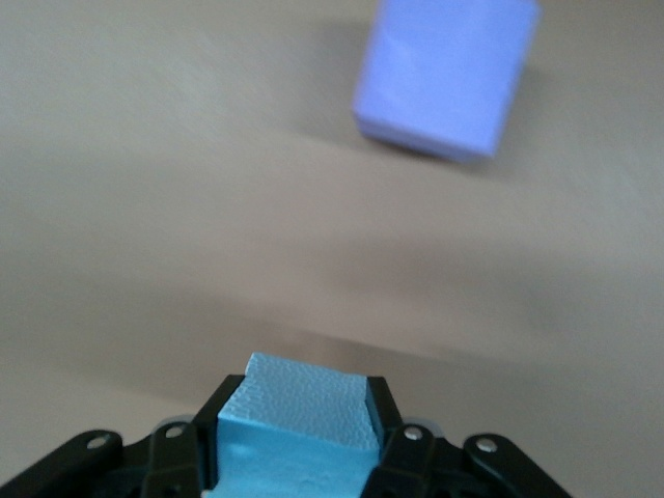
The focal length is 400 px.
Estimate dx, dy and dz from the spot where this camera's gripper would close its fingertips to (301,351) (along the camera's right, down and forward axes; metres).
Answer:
(-0.010, 0.003, 0.086)

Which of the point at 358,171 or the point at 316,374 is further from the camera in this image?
the point at 358,171

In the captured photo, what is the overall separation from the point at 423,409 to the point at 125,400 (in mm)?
196

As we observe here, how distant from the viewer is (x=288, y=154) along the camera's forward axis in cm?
22.9

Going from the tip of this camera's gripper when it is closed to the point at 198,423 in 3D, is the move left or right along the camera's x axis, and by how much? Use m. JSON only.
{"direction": "left", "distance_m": 0.030}

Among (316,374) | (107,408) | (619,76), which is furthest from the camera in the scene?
(107,408)

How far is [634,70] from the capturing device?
209mm

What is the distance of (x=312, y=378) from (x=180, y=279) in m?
0.13

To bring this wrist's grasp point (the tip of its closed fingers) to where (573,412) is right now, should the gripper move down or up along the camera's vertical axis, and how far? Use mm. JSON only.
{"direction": "down", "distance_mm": 39}

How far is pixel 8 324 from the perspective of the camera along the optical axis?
0.856 feet

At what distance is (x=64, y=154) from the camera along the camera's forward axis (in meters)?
0.24

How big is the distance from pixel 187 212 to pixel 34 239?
10.2 centimetres

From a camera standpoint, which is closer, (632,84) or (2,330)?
(632,84)

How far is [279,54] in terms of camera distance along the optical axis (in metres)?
0.22

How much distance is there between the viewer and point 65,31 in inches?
8.89

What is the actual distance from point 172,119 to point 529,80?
19.9cm

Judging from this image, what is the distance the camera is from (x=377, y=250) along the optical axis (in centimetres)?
23.5

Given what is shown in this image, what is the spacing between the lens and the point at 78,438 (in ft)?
0.36

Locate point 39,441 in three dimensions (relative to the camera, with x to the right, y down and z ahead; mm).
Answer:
(-204, 132, 275)

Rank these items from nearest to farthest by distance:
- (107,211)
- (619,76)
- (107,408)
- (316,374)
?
(316,374)
(619,76)
(107,211)
(107,408)

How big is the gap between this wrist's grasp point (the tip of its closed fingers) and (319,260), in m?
0.09

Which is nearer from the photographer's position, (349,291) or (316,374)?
(316,374)

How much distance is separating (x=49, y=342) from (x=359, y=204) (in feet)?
0.73

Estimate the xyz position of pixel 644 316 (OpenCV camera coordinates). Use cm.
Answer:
(18.0, 3.8, 23.0)

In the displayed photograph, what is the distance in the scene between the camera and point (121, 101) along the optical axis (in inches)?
9.07

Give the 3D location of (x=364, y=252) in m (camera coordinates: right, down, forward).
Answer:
(0.018, 0.001, 0.236)

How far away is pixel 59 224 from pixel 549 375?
0.31m
